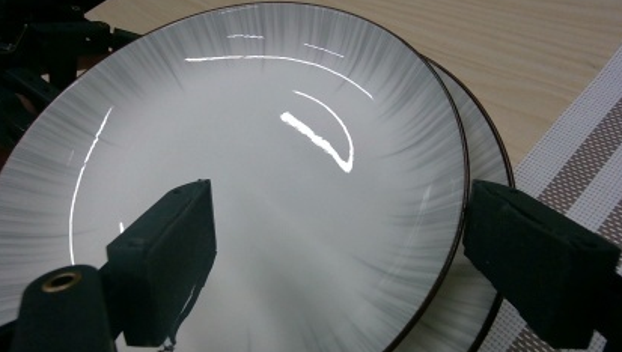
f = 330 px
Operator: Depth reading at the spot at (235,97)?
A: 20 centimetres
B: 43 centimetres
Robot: A
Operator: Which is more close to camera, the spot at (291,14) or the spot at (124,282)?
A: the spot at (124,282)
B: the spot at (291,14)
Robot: A
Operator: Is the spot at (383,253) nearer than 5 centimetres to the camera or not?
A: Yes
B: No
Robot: B
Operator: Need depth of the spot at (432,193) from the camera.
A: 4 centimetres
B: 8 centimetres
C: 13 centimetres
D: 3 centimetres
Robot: C
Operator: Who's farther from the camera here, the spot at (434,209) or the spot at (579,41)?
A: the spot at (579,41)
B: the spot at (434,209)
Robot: A
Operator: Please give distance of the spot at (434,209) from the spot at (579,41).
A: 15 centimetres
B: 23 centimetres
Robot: A
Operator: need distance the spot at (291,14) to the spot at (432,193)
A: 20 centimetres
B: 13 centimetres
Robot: B
